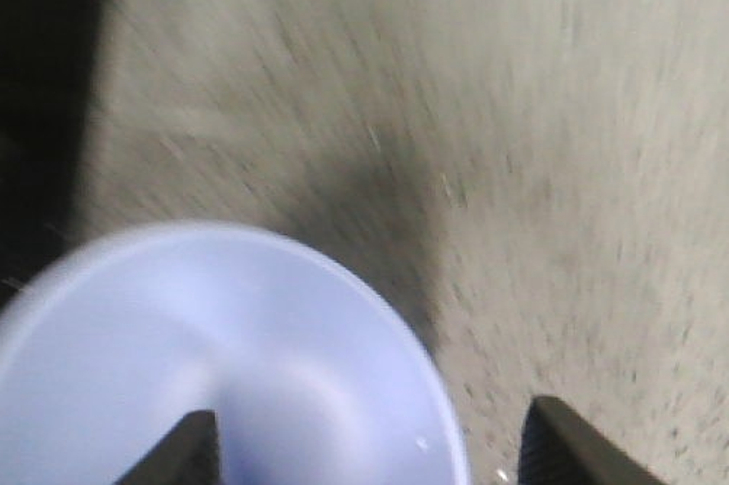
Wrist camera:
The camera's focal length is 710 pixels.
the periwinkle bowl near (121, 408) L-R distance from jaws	9.0 cm left
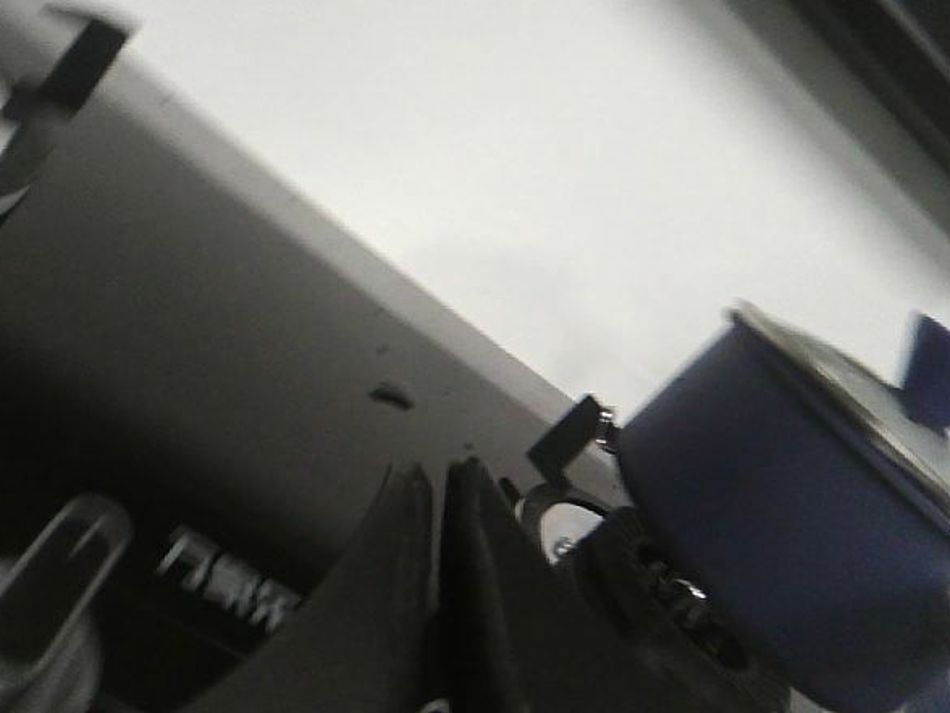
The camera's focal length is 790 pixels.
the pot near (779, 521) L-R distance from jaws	12.4 cm right
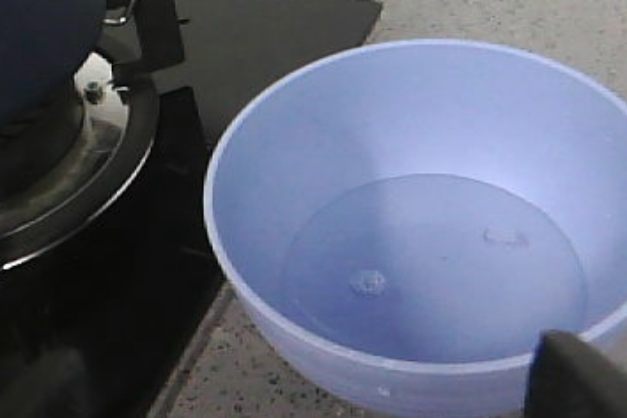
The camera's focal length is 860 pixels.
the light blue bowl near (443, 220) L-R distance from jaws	5.4 cm right
